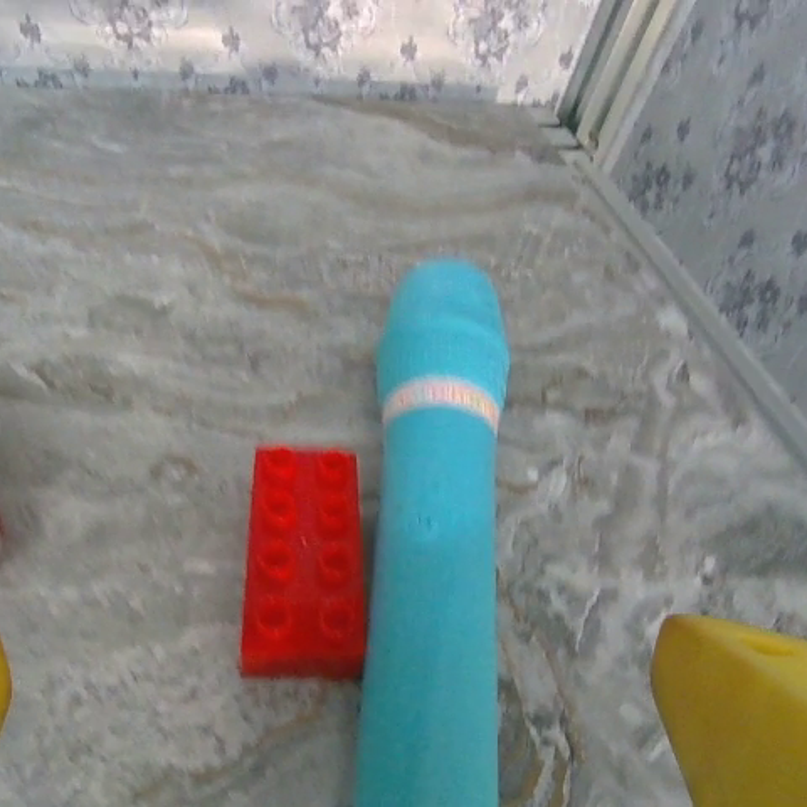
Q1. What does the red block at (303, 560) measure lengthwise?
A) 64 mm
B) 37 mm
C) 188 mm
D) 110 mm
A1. A

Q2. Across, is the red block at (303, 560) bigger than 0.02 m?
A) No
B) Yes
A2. B

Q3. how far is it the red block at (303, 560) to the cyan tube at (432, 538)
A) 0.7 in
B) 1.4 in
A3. B

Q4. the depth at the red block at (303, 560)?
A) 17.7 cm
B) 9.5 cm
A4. A

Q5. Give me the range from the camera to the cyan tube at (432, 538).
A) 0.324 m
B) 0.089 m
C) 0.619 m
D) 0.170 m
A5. D

